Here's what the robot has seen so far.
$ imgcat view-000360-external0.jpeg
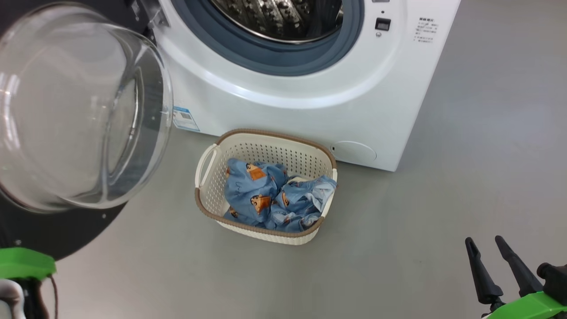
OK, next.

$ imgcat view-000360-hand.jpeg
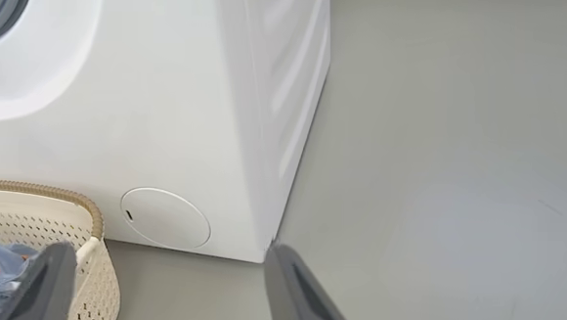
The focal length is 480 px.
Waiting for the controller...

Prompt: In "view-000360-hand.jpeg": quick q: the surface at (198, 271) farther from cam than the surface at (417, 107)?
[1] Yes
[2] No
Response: 2

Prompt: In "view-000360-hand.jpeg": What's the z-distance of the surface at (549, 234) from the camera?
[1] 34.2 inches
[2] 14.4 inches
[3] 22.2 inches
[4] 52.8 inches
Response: 3

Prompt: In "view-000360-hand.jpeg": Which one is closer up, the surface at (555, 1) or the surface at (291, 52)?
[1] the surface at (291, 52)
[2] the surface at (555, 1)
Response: 1

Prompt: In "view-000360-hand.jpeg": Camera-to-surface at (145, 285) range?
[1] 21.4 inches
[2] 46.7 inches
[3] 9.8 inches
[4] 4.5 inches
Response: 1

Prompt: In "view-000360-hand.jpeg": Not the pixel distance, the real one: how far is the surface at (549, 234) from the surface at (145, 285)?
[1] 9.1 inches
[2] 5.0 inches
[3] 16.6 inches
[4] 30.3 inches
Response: 3

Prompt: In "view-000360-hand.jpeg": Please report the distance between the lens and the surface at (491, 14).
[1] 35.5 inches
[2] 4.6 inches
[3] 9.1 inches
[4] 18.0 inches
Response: 1

